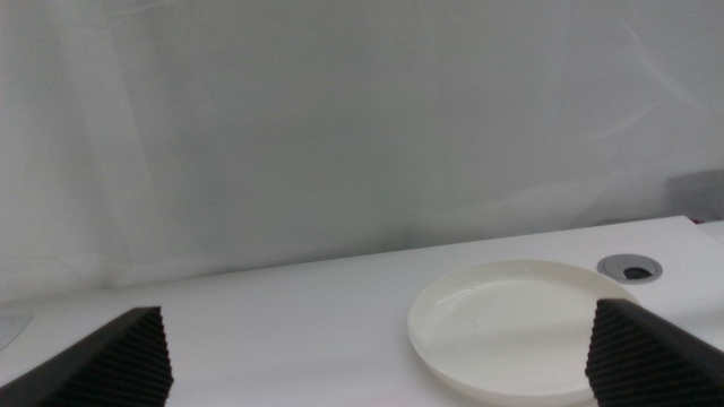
Question: What distance separates the cream-white bowl @ x=523, y=326 from the camera? (in millimeters) Reply in plain English.
Answer: Somewhere near 433 mm.

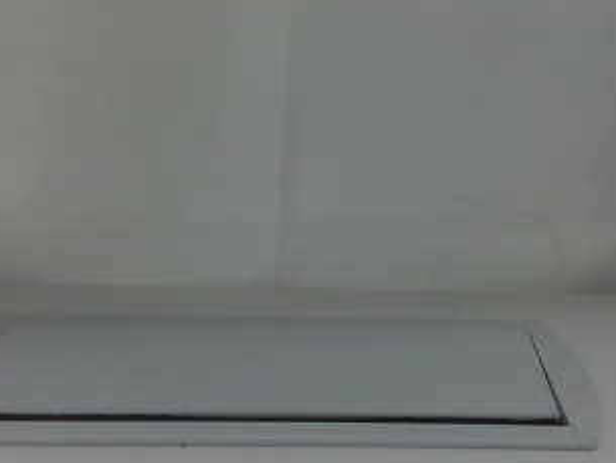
Question: What distance separates the spot at pixel x=225, y=37 from the camera? (in millimeters) Reply in plain English.
Answer: Somewhere near 509 mm.

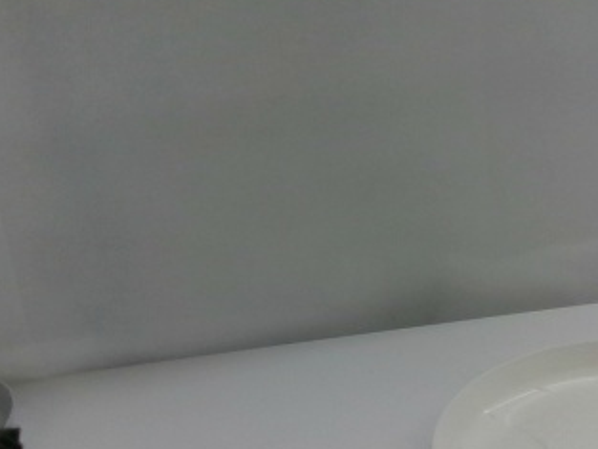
Question: What distance separates the spot at pixel x=566, y=8 from the camera? (in millimeters) Reply in plain English.
Answer: Somewhere near 546 mm.

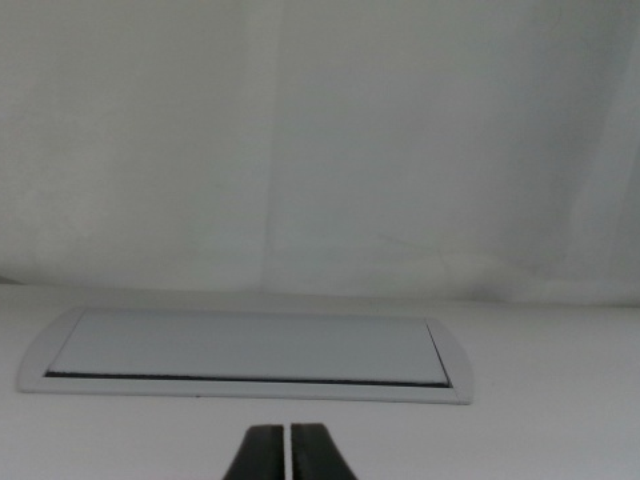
Question: What distance separates the spot at pixel x=292, y=376 from the camera? (in millimeters) Reply in plain English.
Answer: Somewhere near 451 mm.

